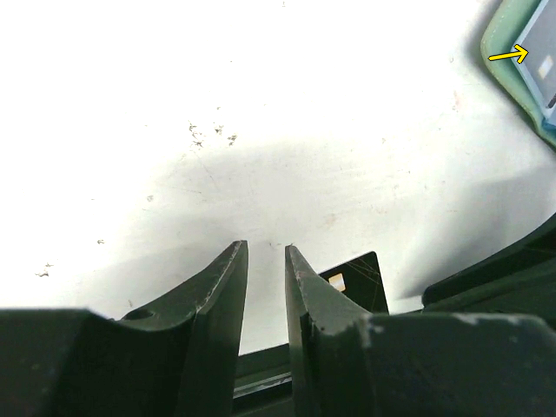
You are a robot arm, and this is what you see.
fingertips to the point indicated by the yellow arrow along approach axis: 9.5cm.
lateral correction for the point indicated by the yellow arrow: Right 13.2cm.
